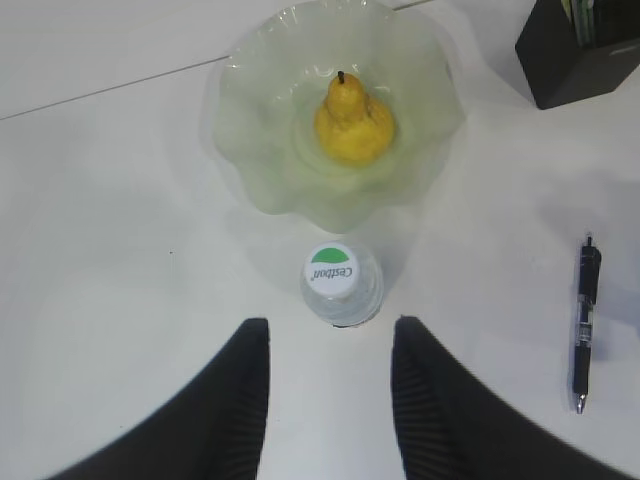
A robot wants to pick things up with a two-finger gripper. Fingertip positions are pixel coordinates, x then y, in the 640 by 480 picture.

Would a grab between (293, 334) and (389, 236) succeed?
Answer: Yes

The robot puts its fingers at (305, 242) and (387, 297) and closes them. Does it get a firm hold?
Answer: Yes

